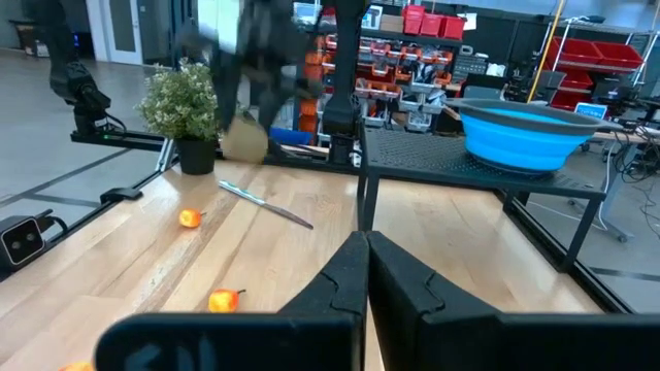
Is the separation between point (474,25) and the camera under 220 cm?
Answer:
No
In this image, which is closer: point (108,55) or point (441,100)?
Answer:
point (441,100)
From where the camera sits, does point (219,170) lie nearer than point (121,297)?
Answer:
No
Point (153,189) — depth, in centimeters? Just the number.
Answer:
60.6
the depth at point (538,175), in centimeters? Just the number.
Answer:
47.2
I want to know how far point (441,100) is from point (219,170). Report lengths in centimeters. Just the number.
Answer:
191.5
